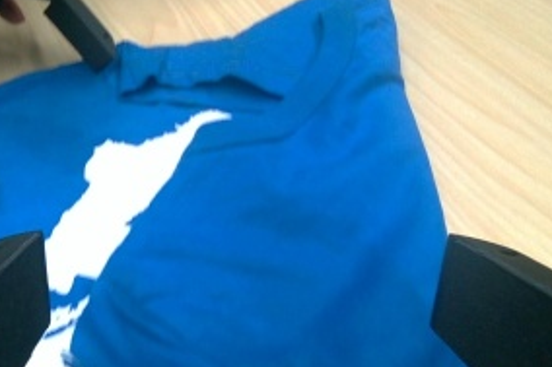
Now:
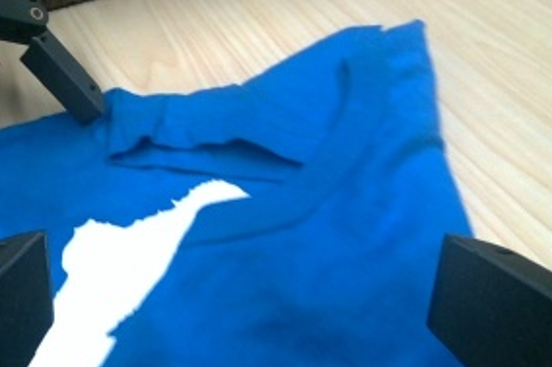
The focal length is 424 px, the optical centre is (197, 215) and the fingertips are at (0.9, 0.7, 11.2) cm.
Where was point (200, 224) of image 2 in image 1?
[199, 139]
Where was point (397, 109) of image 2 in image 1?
[362, 52]
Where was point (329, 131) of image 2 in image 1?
[305, 71]
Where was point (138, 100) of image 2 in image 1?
[144, 51]
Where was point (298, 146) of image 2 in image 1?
[280, 82]
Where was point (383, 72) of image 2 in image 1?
[352, 24]
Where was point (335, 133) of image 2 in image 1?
[310, 72]
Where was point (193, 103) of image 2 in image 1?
[191, 52]
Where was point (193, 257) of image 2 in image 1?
[193, 164]
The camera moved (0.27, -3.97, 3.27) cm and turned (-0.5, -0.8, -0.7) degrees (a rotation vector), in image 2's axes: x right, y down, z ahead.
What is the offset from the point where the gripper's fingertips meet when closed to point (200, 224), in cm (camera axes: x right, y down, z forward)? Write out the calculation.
Match in image 1: (199, 139)
Lens distortion: small
With the camera's turn undone = (199, 139) rotated by (0.5, 0.8, 0.7) degrees = (206, 135)
Parallax in y = 135 - 224 = -89 px
Pixels from centre = 135 - 215 = -80 px
Depth = (focal length * move down - pixels from centre * move ahead) / parallax = (424 * (-3.97) - (-80) * 3.27) / (-89) = (-1683.28 - (-261.6)) / (-89) = -1421.68 / (-89) = 16.0 cm
Right of the camera = (x - centre x) * depth / focal length = (200 - 197) * 16.0 / 424 = 0.1 cm
Down from the camera = (y - centre y) * depth / focal length = (224 - 215) * 16.0 / 424 = 0.3 cm
Offset = (right, down, depth) - fingertips = (0.1, 0.3, 16.0) - (0.9, 0.7, 11.2) = (-0.8, -0.4, 4.8) cm
Between the fingers? no
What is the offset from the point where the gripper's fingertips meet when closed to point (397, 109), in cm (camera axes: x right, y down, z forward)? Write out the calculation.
Match in image 1: (362, 52)
Lens distortion: small
With the camera's turn undone = (362, 52) rotated by (0.5, 0.8, 0.7) degrees = (371, 49)
Parallax in y = 49 - 109 = -60 px
Pixels from centre = 49 - 215 = -166 px
Depth = (focal length * move down - pixels from centre * move ahead) / parallax = (424 * (-3.97) - (-166) * 3.27) / (-60) = (-1683.28 - (-542.82)) / (-60) = -1140.46 / (-60) = 19.0 cm
Right of the camera = (x - centre x) * depth / focal length = (397 - 197) * 19.0 / 424 = 9.0 cm
Down from the camera = (y - centre y) * depth / focal length = (109 - 215) * 19.0 / 424 = -4.8 cm
Offset = (right, down, depth) - fingertips = (9.0, -4.8, 19.0) - (0.9, 0.7, 11.2) = (8.1, -5.5, 7.8) cm
Between the fingers? no
